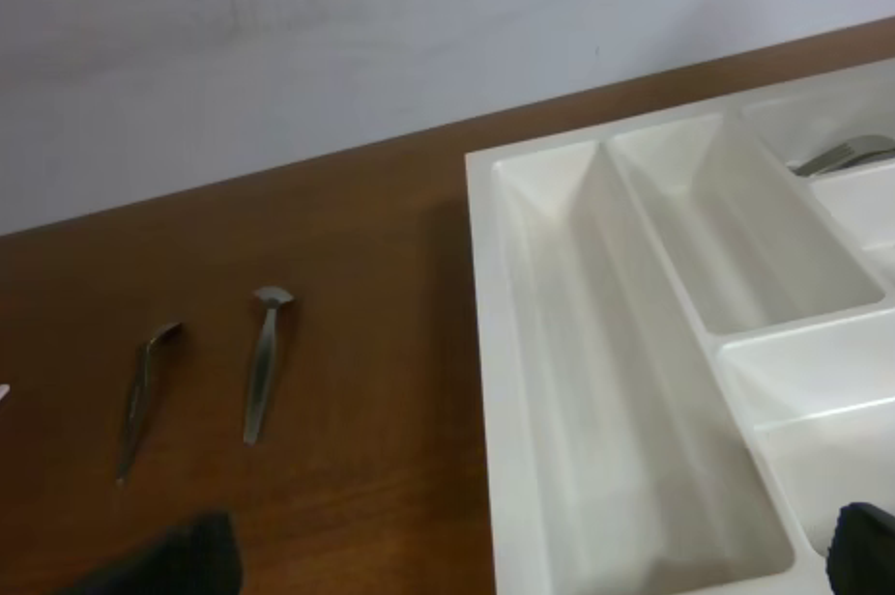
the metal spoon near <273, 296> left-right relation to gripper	left
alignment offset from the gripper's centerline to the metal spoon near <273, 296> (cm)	17.5 to the left; 9.5 down
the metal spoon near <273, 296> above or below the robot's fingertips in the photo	above
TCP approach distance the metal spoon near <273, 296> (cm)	30.3
